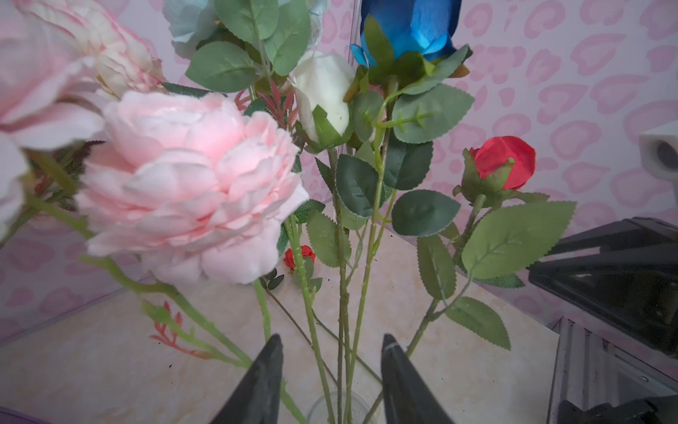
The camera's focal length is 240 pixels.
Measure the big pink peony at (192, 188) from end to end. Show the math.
Physical size ≈ 6.4 cm
Edge pixels: (159, 279), (226, 98)
Size in pixels = √((226 − 159)² + (279 − 98)²) = 193 px
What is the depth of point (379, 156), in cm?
14.7
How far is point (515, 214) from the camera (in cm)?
15.8
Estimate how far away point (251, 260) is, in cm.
8.5
